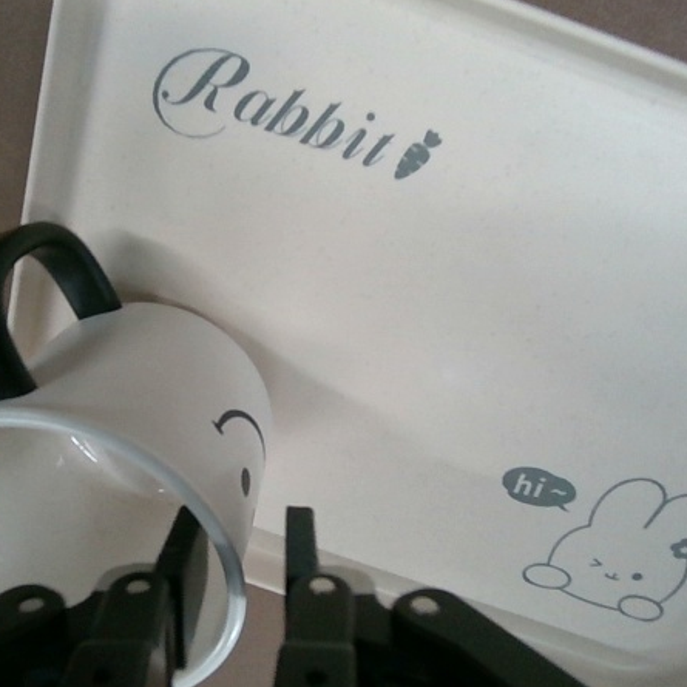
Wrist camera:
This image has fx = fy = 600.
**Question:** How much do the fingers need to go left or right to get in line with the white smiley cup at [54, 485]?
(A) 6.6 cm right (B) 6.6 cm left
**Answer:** (B) 6.6 cm left

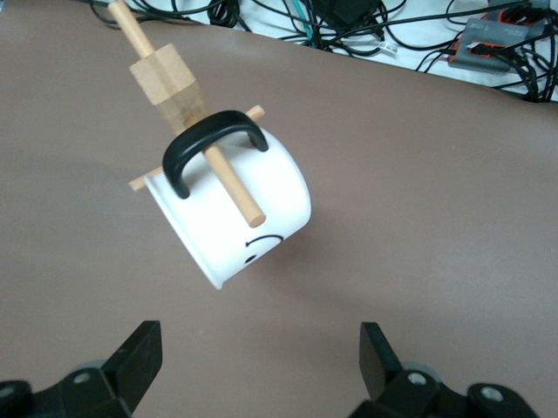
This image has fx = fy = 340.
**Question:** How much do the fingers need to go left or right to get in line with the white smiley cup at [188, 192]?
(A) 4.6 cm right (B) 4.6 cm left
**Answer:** (B) 4.6 cm left

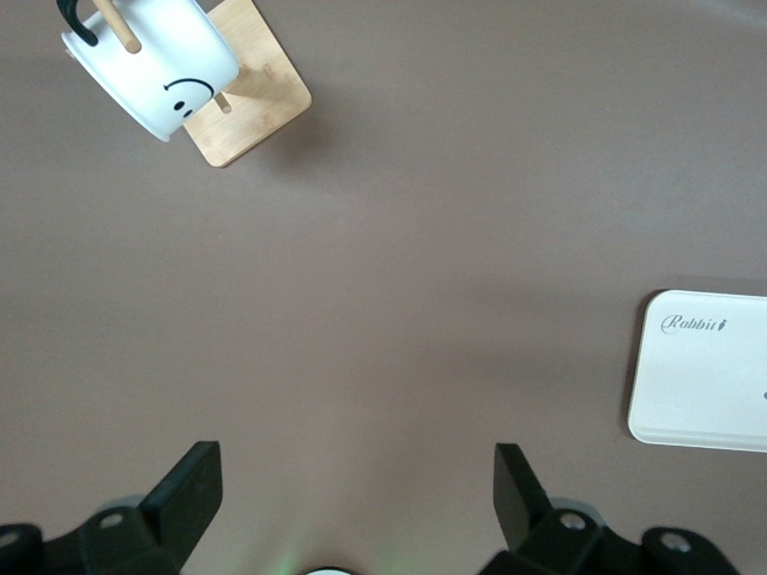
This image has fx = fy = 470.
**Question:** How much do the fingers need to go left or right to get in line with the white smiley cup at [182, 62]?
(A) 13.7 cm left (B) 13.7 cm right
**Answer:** (A) 13.7 cm left

